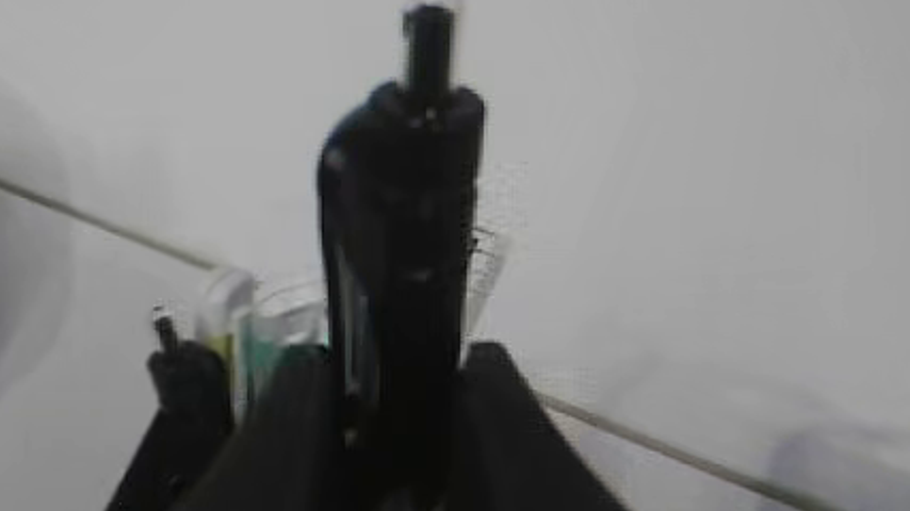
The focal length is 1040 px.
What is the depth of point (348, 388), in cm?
10.9
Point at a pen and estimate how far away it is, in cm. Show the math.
Position in the image: (399, 162)
Edge pixels: (331, 334), (459, 347)
Apparent size = √((459 - 331)² + (347 - 334)²) = 129 px
Real size ≈ 1.3 cm
Distance = focal length · real size / apparent size = 1040 · 1.3 / 129 = 10.5 cm
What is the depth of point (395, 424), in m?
0.11
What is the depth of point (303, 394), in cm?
10.2
